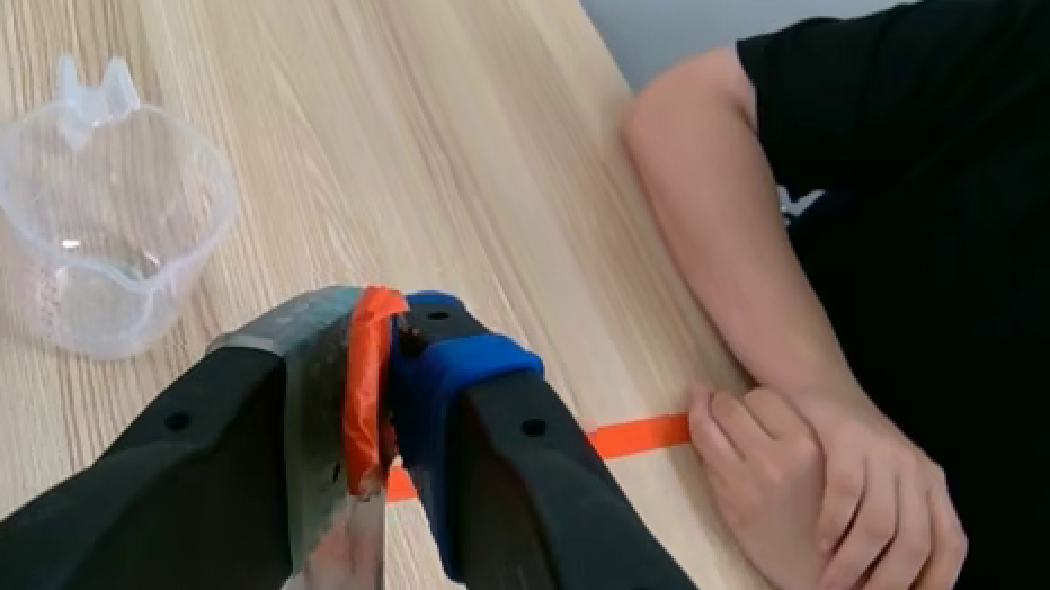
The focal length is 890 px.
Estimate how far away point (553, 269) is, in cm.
57.1
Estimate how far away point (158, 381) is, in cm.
40.8
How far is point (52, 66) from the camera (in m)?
0.484
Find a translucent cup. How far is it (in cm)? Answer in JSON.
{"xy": [116, 197], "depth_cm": 43.1}
